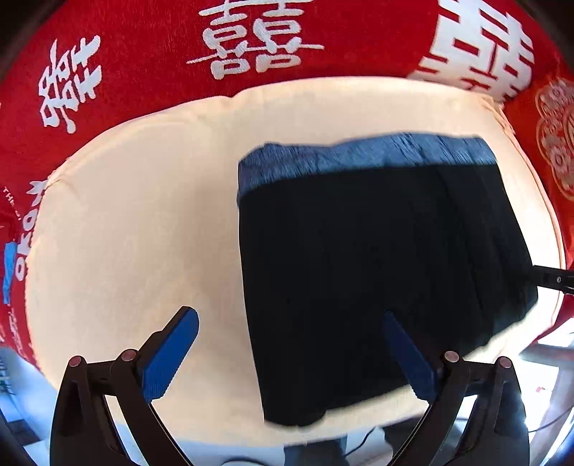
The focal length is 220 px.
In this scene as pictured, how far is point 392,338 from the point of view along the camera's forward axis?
3.61 inches

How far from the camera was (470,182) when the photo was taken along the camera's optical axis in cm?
14.3

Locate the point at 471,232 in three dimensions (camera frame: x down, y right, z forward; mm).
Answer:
(-10, 148, 134)

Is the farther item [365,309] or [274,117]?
[274,117]

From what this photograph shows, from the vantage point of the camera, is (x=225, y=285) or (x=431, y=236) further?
(x=225, y=285)

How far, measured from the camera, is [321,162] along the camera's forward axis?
147 millimetres

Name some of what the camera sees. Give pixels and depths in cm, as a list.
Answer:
- cream cloth (136,229): 23.5 cm
- black pants (377,272): 13.3 cm

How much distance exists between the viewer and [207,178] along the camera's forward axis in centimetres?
25.3

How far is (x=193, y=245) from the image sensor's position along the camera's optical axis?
0.230 m

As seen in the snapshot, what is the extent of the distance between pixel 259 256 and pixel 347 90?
0.293m

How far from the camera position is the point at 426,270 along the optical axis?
5.16 inches

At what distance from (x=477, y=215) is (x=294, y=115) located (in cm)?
25.3

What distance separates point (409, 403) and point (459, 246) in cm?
18.4

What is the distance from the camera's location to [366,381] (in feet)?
0.379

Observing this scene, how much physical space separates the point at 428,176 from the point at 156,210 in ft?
0.970

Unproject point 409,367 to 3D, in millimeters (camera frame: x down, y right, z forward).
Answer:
(51, 50, 72)

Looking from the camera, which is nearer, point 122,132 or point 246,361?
point 246,361

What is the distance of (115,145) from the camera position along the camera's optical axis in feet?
0.895
